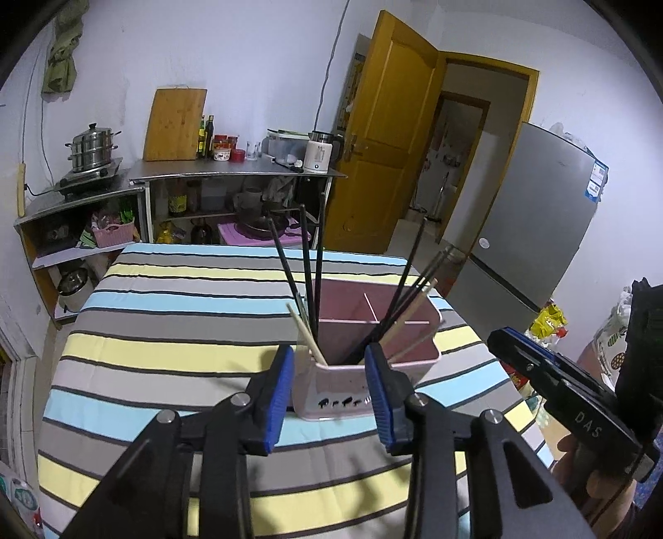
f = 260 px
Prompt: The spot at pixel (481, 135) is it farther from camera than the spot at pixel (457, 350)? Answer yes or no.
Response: Yes.

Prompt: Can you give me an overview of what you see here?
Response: You are in a kitchen, facing a cloth-covered table with a pink holder of black and light-coloured sticks on it. Behind it, counters along the wall hold a metal pot, a wooden board, bottles and other kitchen items. An open wooden door and a grey fridge are toward the right.

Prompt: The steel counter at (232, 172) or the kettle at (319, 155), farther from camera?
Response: kettle

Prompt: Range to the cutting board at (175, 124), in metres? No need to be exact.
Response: 1.02

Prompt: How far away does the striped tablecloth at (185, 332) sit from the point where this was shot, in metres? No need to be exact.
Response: 0.32

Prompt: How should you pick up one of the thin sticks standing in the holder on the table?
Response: Grip its upper end and lift upward

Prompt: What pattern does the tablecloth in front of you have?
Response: Stripes in blue, yellow, grey and black

